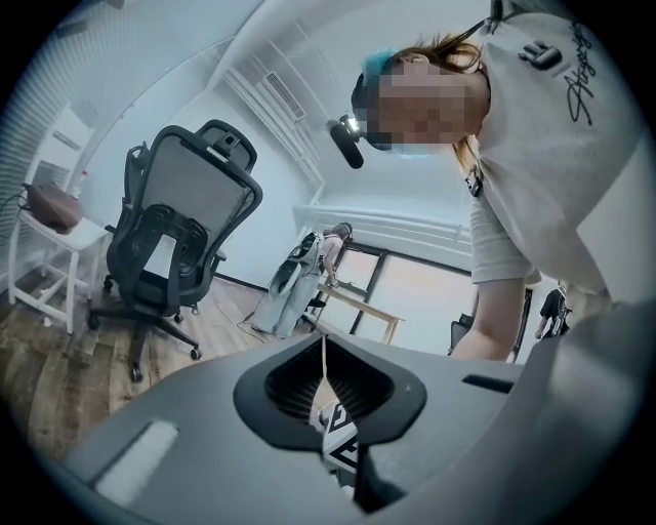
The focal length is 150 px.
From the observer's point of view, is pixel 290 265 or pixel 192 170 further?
pixel 290 265

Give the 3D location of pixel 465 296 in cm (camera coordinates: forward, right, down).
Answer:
(191.1, 218.3, 61.0)

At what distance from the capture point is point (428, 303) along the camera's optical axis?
2173mm

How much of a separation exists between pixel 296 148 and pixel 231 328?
3.060 metres

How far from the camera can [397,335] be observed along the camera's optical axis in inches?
86.73

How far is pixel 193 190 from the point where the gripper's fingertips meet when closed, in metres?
0.739

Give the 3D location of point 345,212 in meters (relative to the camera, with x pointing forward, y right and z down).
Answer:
(2.677, 0.343, -0.807)

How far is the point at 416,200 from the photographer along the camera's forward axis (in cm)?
244.6

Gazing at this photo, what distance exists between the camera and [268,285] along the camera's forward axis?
11.035 feet

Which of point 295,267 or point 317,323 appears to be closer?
point 295,267

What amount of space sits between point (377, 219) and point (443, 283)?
4.966 feet

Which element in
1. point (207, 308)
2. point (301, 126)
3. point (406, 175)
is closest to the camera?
point (207, 308)

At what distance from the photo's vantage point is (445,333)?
6.121 ft

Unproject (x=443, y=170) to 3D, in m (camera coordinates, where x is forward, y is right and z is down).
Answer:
(2.166, 2.085, -1.564)

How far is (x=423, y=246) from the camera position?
227.8 cm

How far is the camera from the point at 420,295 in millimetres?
2281

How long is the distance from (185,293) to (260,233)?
2.565m

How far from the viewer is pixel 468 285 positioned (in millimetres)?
1944

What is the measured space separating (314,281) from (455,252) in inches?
84.81

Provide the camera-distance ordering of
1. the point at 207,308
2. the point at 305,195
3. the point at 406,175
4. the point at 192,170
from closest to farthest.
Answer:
1. the point at 192,170
2. the point at 207,308
3. the point at 406,175
4. the point at 305,195

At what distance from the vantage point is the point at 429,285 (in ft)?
7.444

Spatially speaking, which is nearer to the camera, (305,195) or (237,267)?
(237,267)

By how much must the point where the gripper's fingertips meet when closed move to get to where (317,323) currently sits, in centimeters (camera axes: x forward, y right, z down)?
(246.6, -17.1, 109.0)

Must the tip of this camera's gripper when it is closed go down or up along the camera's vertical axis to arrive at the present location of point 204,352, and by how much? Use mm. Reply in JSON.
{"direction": "down", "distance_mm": 559}

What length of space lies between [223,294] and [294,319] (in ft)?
3.749

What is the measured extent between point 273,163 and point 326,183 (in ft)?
4.431

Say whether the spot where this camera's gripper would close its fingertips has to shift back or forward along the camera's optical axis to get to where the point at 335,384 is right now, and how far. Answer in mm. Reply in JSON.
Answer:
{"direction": "back", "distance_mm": 25}
